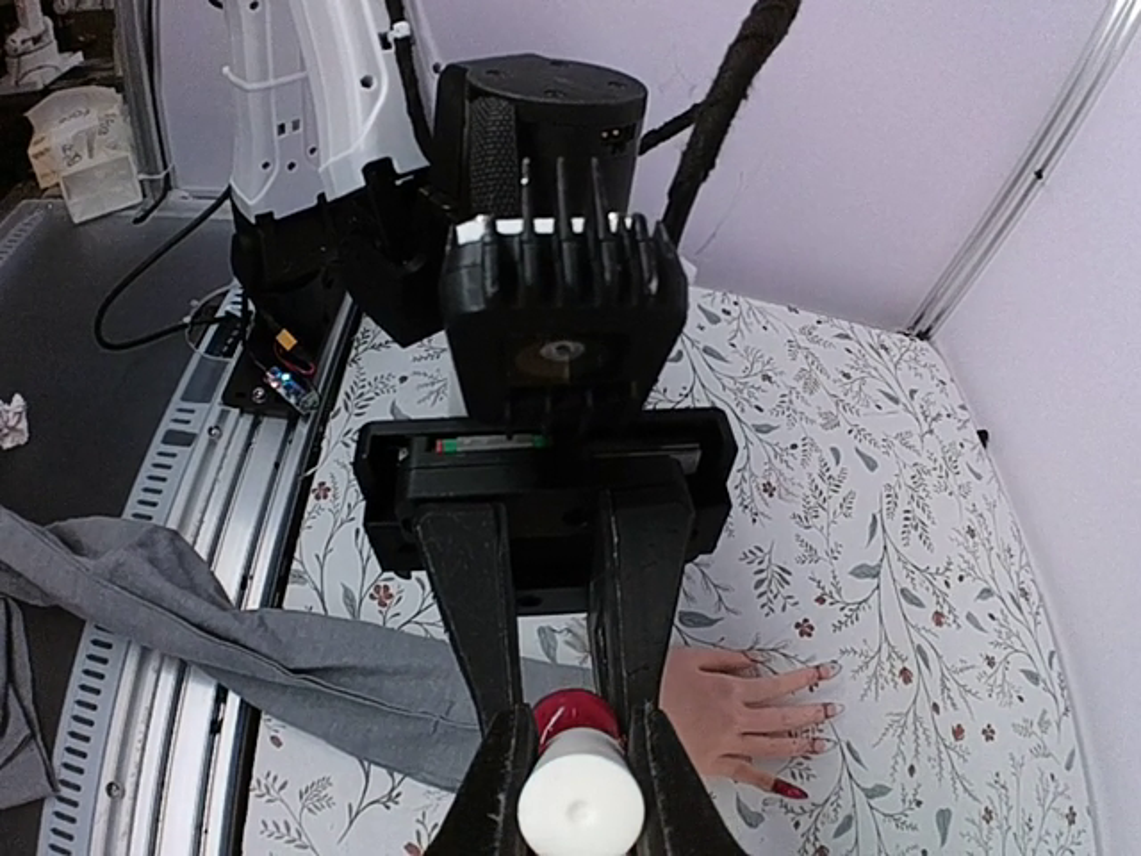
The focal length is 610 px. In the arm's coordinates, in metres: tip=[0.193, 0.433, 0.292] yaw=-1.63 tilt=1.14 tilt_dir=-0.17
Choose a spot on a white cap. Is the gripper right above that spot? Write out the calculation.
White cap: pixel (580, 801)
Spot straight below the gripper: (474, 810)
Offset right in the image: about -0.006 m (measured parallel to the ground, though from here the point appears right of the landing spot)
Offset up in the image: about -0.013 m
Image right, in the arm's axes = (cos(yaw), sin(yaw)) = (cos(-1.63), sin(-1.63)) = (-0.059, -0.998)
Image up, in the arm's axes = (-sin(yaw), cos(yaw)) = (0.998, -0.059)
Move = offset right * image right + offset up * image up = -0.006 * (-0.059, -0.998) + (-0.013) * (0.998, -0.059) = (-0.013, 0.007) m
Target = tip + move = (0.193, 0.433) + (-0.013, 0.007) = (0.180, 0.440) m
Distance to move = sqrt((-0.013)^2 + 0.007^2) = 0.015 m
Lined up (within 0.02 m)? 0.015 < 0.02, so yes
